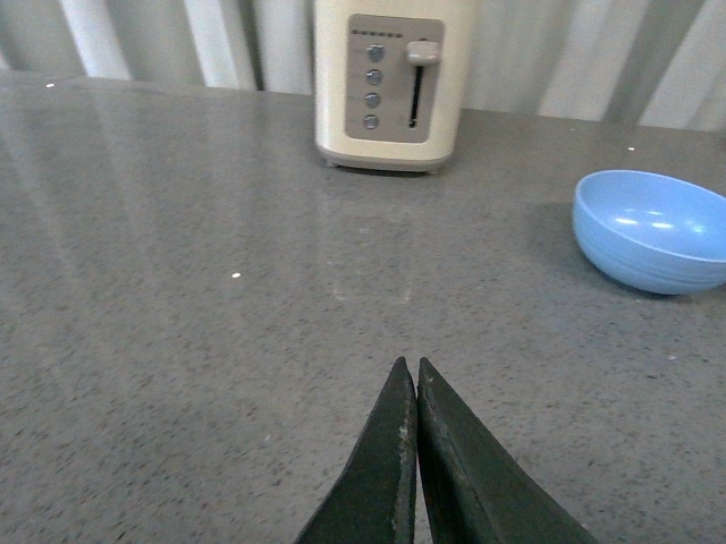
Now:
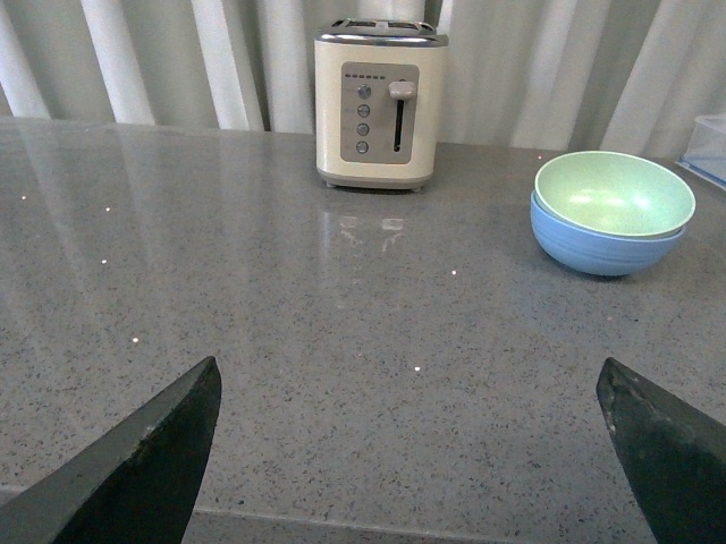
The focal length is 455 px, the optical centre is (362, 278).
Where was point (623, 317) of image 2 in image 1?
[689, 357]
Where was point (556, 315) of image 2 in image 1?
[608, 353]
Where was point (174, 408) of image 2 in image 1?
on the gripper
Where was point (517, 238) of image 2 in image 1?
[554, 240]
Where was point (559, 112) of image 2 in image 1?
[599, 77]
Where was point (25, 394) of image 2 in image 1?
out of view
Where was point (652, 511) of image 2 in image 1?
on the gripper
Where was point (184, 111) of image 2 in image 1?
[163, 65]
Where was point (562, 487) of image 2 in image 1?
out of view
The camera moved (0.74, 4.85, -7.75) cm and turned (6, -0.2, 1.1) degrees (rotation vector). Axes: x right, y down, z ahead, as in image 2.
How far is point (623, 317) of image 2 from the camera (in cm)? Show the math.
Match in image 1: (689, 357)
Lens distortion: small
Without the rotation = (689, 357) rotated by (-6, 0.2, -1.1) degrees = (701, 401)
Shift in y = 401 - 317 = 84 px
Pixels from centre = 401 - 278 = 123 px
Depth = (focal length * move down - pixels from centre * move ahead) / shift = (455 * 4.85 - 123 * (-7.75)) / 84 = (2206.75 - (-953.25)) / 84 = 3160 / 84 = 37.6 cm
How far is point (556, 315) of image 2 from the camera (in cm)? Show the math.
Match in image 1: (608, 353)
Lens distortion: small
Without the rotation = (608, 353) rotated by (-6, 0.2, -1.1) degrees = (618, 398)
Shift in y = 398 - 315 = 83 px
Pixels from centre = 398 - 278 = 120 px
Depth = (focal length * move down - pixels from centre * move ahead) / shift = (455 * 4.85 - 120 * (-7.75)) / 83 = (2206.75 - (-930)) / 83 = 3136.75 / 83 = 37.8 cm
